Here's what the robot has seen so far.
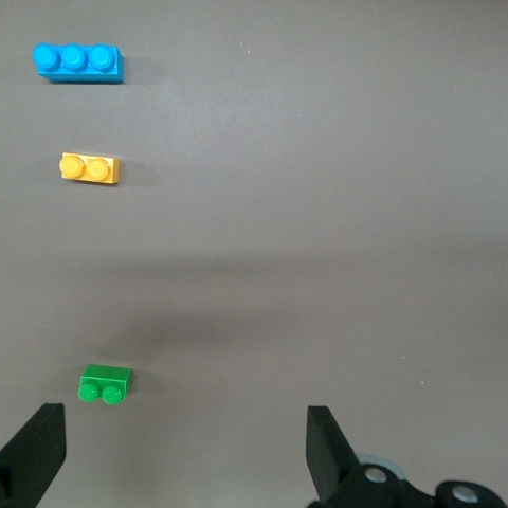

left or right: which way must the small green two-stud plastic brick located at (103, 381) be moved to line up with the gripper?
right
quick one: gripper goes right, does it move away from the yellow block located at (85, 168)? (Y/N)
Y
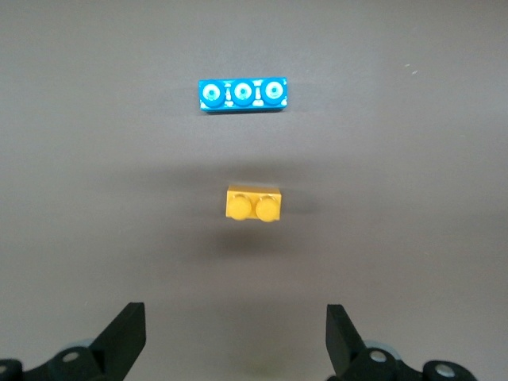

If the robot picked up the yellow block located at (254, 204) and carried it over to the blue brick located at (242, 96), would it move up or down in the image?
up
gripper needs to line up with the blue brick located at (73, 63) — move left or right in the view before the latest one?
left
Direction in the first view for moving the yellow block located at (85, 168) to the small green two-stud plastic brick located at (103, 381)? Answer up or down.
down
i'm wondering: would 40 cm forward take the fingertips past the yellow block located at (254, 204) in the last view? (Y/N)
Y
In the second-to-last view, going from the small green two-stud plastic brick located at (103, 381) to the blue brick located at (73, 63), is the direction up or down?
up
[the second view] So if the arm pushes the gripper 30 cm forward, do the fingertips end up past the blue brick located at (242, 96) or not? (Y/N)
Y
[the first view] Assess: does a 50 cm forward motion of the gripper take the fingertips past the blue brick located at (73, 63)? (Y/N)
Y
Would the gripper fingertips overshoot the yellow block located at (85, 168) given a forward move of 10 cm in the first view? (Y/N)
N
